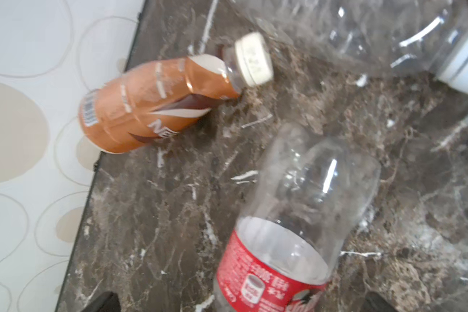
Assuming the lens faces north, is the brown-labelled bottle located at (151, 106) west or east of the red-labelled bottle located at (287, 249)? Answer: West.
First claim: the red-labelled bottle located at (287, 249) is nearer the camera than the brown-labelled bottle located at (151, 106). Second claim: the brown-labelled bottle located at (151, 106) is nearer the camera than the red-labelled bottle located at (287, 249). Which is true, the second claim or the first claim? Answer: The first claim.
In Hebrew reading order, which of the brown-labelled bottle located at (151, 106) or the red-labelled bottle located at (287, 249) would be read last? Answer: The brown-labelled bottle.
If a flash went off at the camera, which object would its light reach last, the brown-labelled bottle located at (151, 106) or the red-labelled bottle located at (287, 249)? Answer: The brown-labelled bottle.
